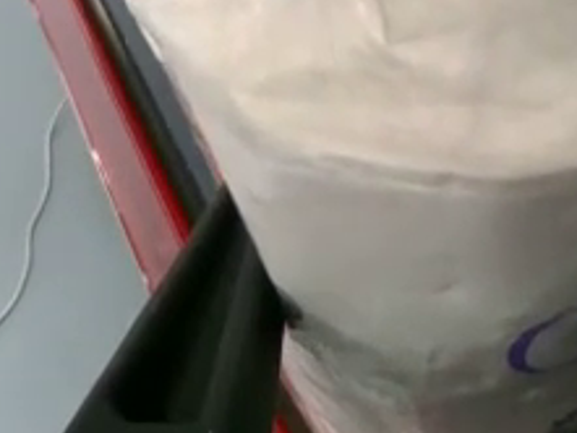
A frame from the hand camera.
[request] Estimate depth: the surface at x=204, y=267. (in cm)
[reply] 10.1
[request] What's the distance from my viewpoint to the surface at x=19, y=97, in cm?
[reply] 158.6
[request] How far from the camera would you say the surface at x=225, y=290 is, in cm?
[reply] 10.0
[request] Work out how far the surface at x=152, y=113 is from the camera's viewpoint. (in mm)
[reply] 308
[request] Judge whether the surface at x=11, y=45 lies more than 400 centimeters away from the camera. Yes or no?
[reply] No
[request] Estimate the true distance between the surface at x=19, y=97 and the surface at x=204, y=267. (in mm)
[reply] 1569
